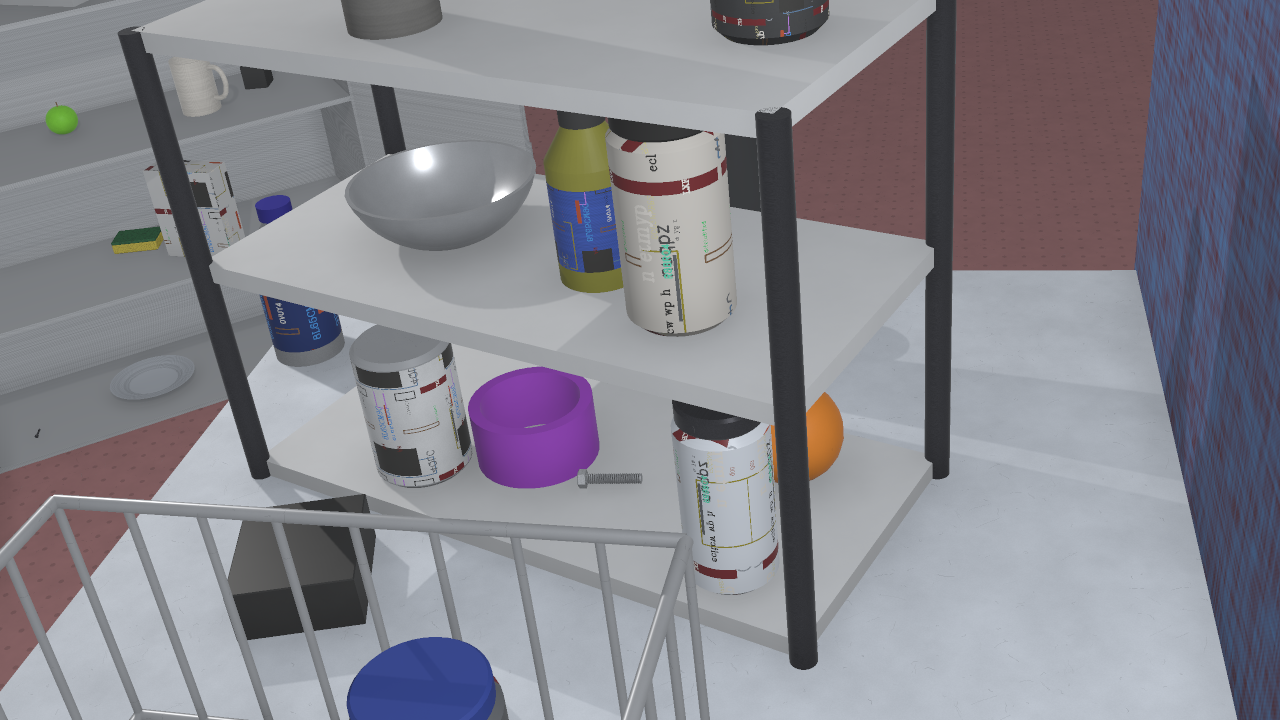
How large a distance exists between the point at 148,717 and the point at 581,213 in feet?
1.370

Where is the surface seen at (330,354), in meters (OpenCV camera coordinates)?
(-0.278, -0.005, 1.257)

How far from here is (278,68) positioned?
2.841ft

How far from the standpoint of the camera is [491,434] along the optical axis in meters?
1.018

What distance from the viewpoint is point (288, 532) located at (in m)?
0.974

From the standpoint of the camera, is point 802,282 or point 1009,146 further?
point 1009,146

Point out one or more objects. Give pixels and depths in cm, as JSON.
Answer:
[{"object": "bolt", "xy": [606, 478], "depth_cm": 102.1}]

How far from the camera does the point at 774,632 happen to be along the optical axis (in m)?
0.876

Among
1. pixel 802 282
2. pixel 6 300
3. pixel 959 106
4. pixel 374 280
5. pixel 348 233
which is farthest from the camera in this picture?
pixel 959 106

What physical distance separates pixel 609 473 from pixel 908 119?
3.116 metres

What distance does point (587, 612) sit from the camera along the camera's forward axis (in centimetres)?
93.1

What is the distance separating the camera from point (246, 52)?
87.5 cm

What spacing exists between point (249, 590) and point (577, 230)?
0.322 metres

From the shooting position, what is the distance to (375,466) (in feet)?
3.540

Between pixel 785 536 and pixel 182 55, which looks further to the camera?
pixel 182 55

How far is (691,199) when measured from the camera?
0.804 m

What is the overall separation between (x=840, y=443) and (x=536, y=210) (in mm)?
280

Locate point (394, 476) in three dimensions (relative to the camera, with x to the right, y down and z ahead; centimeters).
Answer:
(-18.3, 8.7, 104.3)
